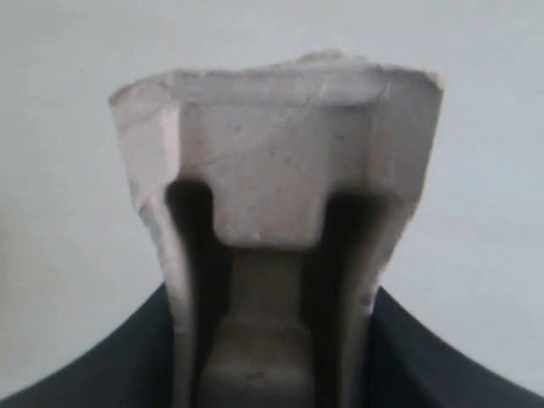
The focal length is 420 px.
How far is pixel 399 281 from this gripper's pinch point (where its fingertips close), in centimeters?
25.1

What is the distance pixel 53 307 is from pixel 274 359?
0.990 ft

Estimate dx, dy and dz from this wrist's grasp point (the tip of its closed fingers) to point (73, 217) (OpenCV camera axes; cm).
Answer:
(-15.9, -0.7, 22.1)

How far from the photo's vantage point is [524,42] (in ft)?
1.200

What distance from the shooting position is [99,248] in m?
0.339

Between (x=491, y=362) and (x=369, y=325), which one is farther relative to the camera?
(x=491, y=362)

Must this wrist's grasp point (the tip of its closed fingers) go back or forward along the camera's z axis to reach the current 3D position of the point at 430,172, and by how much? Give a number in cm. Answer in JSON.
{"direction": "forward", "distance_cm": 23.2}

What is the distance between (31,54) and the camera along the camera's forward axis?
35.3cm

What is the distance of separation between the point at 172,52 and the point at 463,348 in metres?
0.341

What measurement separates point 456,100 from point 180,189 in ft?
1.060

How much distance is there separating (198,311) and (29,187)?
299 mm

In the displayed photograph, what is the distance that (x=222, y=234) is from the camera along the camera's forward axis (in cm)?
10.0

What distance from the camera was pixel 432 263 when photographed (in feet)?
1.133

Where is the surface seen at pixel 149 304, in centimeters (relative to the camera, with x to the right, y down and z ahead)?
(-2.7, 2.6, 9.4)

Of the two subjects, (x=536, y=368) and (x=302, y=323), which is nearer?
(x=302, y=323)

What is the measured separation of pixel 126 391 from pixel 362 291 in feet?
0.189

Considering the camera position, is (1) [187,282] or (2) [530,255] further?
(2) [530,255]

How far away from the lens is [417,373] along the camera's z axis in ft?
0.227

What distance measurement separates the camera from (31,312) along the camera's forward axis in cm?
33.3

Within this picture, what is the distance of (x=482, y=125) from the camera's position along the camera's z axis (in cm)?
35.7

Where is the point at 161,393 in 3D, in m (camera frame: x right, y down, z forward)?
(-0.022, 0.043, 0.087)

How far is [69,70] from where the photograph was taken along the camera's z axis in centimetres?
35.2

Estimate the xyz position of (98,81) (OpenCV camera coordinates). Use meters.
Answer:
(-0.144, -0.088, 0.352)

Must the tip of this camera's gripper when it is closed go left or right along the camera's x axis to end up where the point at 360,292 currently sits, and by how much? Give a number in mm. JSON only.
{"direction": "right", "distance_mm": 22}
